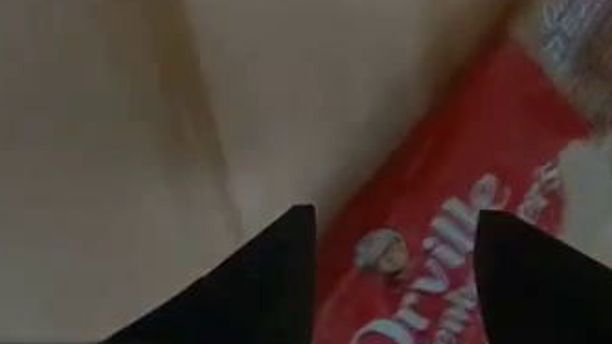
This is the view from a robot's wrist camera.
From the camera, how far is the spot at pixel (107, 124)?
Options: 6.3 centimetres | 11.6 centimetres | 40.1 centimetres | 21.6 centimetres
11.6 centimetres

Which has more distance from the camera: the spot at pixel (351, 135) or the spot at pixel (164, 322)?
Options: the spot at pixel (351, 135) | the spot at pixel (164, 322)
the spot at pixel (351, 135)

I want to know how far the spot at pixel (311, 146) is from the camera.
Options: 7.7 centimetres | 13.3 centimetres
13.3 centimetres

15 centimetres — is the spot at pixel (50, 100) closer than that to the camera?
Options: Yes | No
Yes

Estimate depth: the spot at pixel (17, 149).
Options: 6.7 centimetres | 11.3 centimetres
11.3 centimetres

How distant is the spot at pixel (17, 149) from the spot at pixel (107, 124)?
Options: 1.6 centimetres | 3.1 centimetres
1.6 centimetres

